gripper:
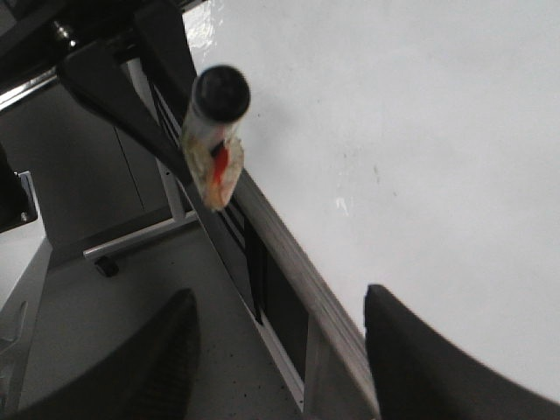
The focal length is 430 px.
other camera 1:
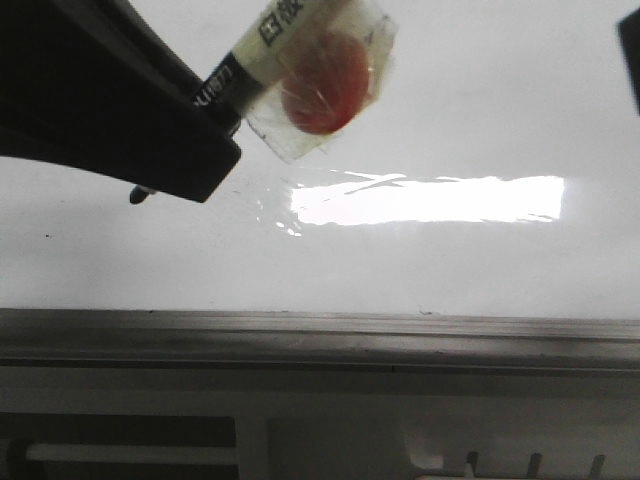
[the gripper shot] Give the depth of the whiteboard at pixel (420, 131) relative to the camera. 255 mm
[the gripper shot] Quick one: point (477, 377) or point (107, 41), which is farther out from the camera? point (107, 41)
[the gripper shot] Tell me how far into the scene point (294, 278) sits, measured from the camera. 273 mm
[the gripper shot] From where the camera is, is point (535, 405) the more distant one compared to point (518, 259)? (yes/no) no
